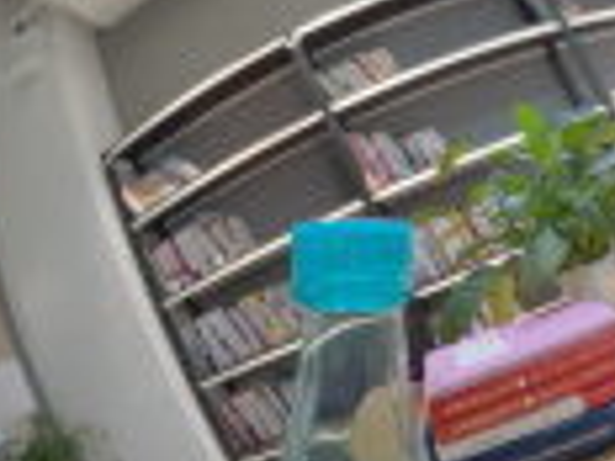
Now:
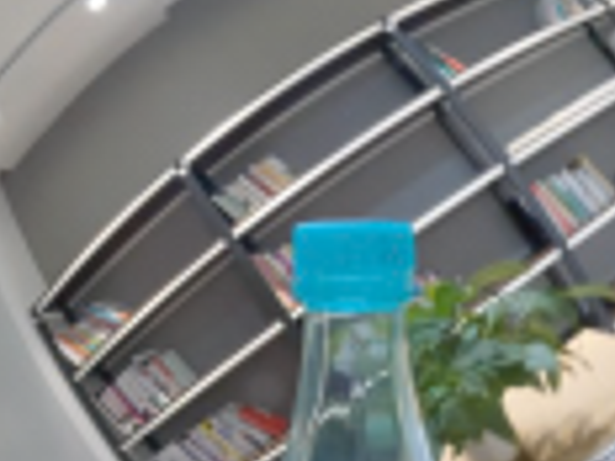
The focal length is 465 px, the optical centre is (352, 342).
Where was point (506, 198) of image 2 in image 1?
hidden
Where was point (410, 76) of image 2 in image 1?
[529, 11]
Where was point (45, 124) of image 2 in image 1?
out of view
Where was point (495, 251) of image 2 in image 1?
hidden
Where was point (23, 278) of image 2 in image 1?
[100, 124]
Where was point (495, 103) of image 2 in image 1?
[605, 54]
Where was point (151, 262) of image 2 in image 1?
[237, 128]
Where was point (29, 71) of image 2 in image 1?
out of view
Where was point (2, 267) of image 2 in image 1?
[82, 110]
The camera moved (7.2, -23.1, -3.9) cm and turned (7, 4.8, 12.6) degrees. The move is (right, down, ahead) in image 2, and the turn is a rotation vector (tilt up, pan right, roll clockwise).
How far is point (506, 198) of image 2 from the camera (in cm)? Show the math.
Match in image 1: hidden, so can't triangulate
Estimated depth ≈ 191.5 cm
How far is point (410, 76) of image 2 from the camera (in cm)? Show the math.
Match in image 1: (529, 11)
Lens distortion: too large to triangulate
Estimated depth ≈ 188.2 cm
